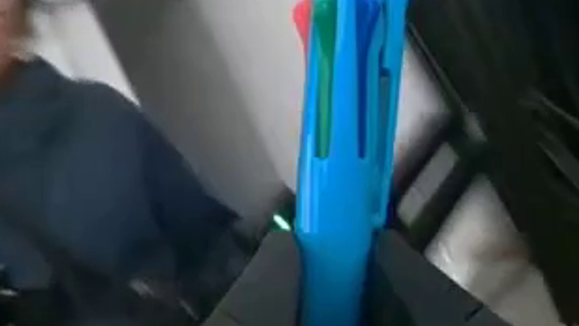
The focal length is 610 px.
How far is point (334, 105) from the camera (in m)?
0.093
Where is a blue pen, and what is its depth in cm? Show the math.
Position in the image: (356, 25)
Edge pixels: (298, 208), (382, 216)
Apparent size = √((382 − 298)² + (216 − 208)²) = 84 px
Actual size ≈ 1.3 cm
Depth = focal length × actual size / apparent size = 610 × 1.3 / 84 = 9.4 cm
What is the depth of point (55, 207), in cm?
65.4
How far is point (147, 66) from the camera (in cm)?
399.2
